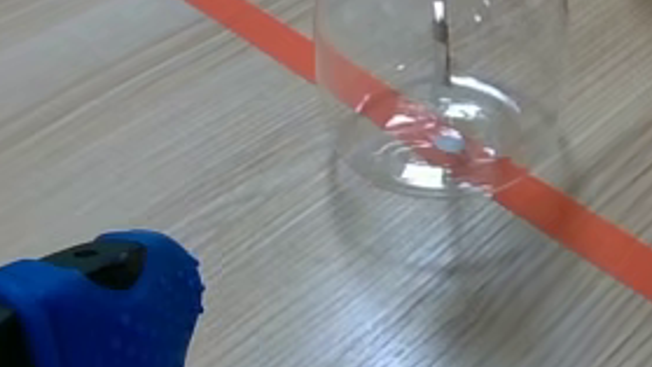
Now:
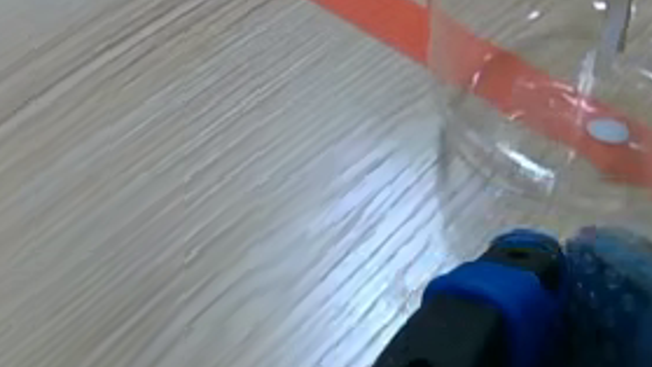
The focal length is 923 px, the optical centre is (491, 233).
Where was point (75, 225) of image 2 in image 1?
[89, 188]
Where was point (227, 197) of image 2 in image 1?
[188, 175]
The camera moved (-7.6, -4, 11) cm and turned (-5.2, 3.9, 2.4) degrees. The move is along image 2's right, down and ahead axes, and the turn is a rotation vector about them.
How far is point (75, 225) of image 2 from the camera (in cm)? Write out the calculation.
In image 1: (89, 188)
Lens distortion: small
With the camera's turn undone = (89, 188) rotated by (5.2, -3.9, -2.4) degrees = (5, 120)
Shift in y = 120 - 225 = -105 px
Pixels from centre = 120 - 233 = -113 px
Depth = (focal length × move down - pixels from centre × move ahead) / shift = (923 × (-4) - (-113) × 11) / (-105) = (-3692 - (-1243)) / (-105) = -2449 / (-105) = 23.3 cm
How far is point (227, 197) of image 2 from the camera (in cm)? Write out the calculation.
In image 1: (188, 175)
Lens distortion: small
With the camera's turn undone = (188, 175) rotated by (5.2, -3.9, -2.4) degrees = (109, 102)
Shift in x = 109 - 227 = -118 px
Pixels from centre = 109 - 491 = -382 px
Depth = (focal length × move right - pixels from centre × move ahead) / shift = (923 × (-7.6) - (-382) × 11) / (-118) = (-7014.8 - (-4202)) / (-118) = -2812.8 / (-118) = 23.8 cm
